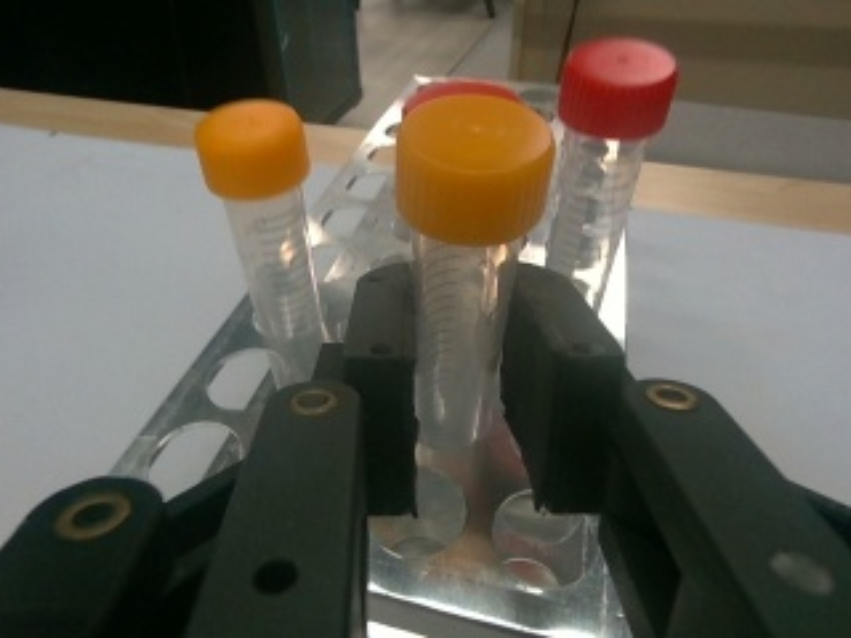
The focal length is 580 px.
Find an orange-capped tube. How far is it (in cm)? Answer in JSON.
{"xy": [474, 139], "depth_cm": 6.9}
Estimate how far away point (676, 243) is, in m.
0.30
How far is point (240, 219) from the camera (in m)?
0.12
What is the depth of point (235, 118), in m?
0.11
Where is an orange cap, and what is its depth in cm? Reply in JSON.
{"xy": [251, 142], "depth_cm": 10.7}
